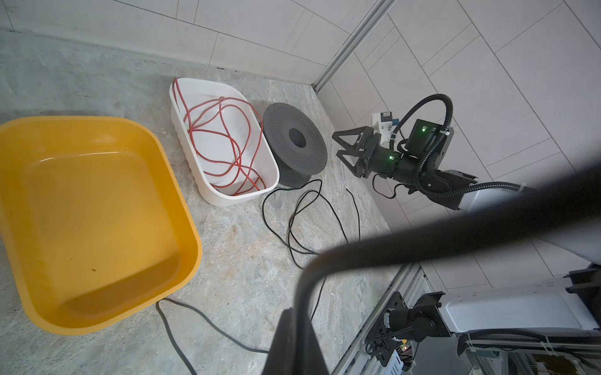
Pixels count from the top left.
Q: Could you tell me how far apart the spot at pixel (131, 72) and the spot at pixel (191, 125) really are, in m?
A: 0.140 m
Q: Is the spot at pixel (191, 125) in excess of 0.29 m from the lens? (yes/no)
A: yes
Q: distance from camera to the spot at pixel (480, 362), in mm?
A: 748 mm
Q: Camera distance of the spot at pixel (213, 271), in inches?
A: 14.0 in
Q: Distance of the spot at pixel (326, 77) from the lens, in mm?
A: 834 mm
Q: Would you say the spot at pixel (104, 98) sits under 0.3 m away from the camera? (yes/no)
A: no
